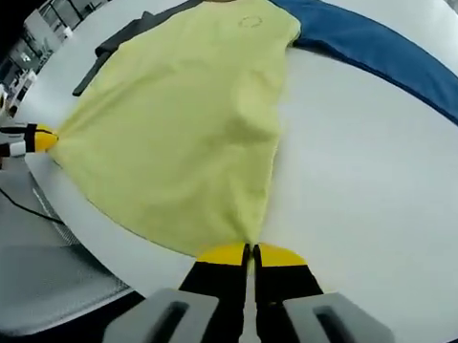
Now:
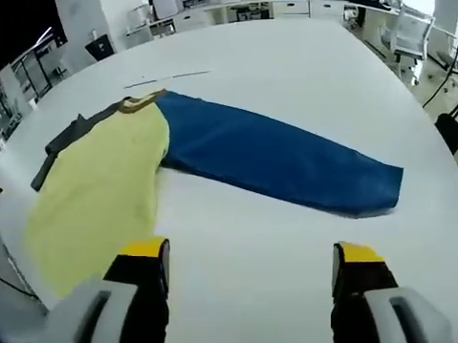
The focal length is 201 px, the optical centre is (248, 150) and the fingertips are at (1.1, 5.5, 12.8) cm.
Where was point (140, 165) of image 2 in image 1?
[259, 44]
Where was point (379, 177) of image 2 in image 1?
out of view
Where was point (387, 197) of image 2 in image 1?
out of view
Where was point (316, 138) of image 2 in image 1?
[441, 64]
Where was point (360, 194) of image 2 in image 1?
out of view
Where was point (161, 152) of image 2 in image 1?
[293, 31]
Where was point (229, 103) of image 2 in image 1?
[352, 11]
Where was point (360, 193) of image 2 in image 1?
out of view
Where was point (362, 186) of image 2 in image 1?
out of view
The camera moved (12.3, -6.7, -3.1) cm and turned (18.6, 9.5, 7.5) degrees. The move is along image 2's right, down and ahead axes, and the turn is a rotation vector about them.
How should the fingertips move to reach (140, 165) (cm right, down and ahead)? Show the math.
Match in image 1: (259, 44)
Lens distortion: too large to triangulate
Depth by eye ≈ 26.1 cm
Right of the camera ≈ -15.8 cm
Down from the camera ≈ 2.2 cm
From the fingertips = (right, down, depth) − fingertips = (-15.8, 2.2, 26.1) − (1.1, 5.5, 12.8) = (-16.9, -3.3, 13.3) cm
If I closed now, would that point be between the fingertips? no
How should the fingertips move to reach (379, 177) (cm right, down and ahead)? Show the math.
Match in image 1: out of view, so can't triangulate
Depth by eye ≈ 19.8 cm
Right of the camera ≈ 15.2 cm
Down from the camera ≈ 3.1 cm
From the fingertips = (right, down, depth) − fingertips = (15.2, 3.1, 19.8) − (1.1, 5.5, 12.8) = (14.1, -2.4, 7.0) cm
If I closed now, would that point be between the fingertips? no
